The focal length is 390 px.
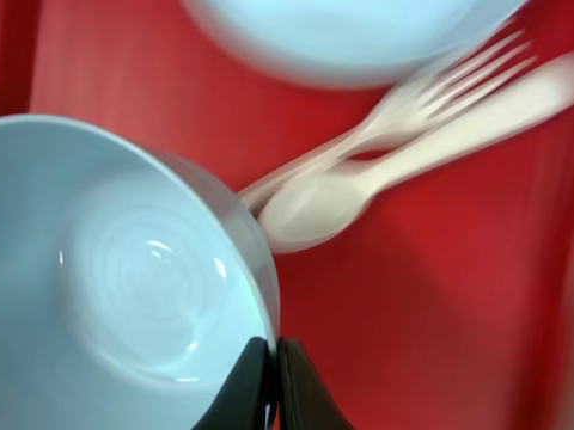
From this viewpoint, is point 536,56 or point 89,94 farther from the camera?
point 89,94

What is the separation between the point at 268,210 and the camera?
0.580ft

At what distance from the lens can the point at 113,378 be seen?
141 millimetres

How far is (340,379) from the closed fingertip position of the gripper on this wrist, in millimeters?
111

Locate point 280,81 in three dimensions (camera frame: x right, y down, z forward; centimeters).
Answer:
(-0.3, -6.4, 18.7)

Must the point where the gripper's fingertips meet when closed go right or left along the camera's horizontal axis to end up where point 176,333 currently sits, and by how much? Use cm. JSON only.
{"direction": "left", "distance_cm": 3.7}

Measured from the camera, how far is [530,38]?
17.6 cm

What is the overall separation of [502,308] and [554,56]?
4.57 inches

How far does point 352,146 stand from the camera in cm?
17.9

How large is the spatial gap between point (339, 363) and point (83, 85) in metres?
0.192

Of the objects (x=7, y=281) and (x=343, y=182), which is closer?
(x=7, y=281)

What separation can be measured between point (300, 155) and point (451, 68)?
0.253 ft

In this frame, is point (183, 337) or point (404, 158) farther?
point (404, 158)

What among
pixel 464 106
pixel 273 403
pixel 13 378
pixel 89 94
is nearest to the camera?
pixel 273 403

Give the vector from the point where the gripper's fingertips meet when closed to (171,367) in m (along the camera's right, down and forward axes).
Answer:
(-0.039, 0.022, 0.048)

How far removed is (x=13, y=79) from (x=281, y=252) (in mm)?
163

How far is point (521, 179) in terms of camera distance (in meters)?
0.180

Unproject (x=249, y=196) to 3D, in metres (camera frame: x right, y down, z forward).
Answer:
(-0.018, -0.009, 0.184)

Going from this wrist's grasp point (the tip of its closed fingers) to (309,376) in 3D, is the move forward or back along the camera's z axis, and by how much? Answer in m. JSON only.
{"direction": "back", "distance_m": 0.025}

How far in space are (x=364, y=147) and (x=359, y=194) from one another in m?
0.022

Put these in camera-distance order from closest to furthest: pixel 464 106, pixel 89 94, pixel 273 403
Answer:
pixel 273 403 → pixel 464 106 → pixel 89 94

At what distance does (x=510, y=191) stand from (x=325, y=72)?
0.332ft

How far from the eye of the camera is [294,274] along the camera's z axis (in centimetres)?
19.0

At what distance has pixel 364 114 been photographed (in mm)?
184

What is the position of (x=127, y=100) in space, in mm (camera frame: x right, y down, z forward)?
(-81, -58, 194)

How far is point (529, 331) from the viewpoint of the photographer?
183 mm

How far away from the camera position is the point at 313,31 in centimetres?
18.1
